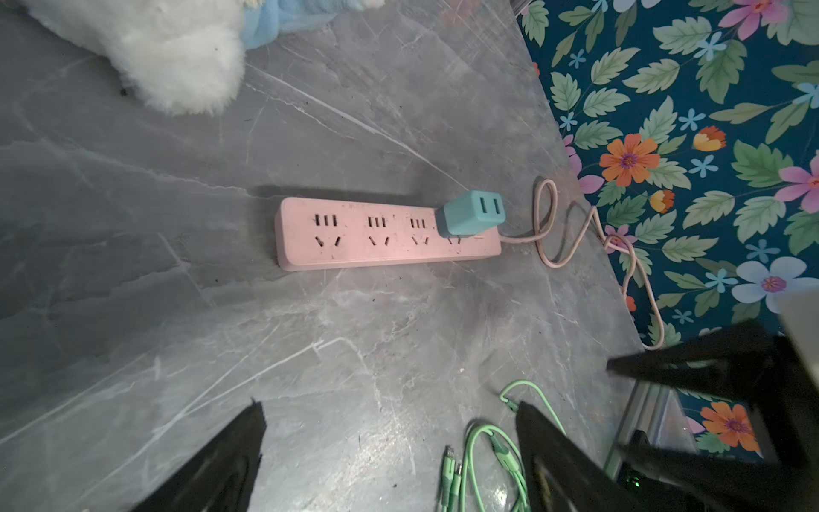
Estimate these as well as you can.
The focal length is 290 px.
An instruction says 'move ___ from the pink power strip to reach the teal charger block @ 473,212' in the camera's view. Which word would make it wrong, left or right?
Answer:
Left.
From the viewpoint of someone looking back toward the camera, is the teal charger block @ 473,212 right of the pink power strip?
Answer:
No.
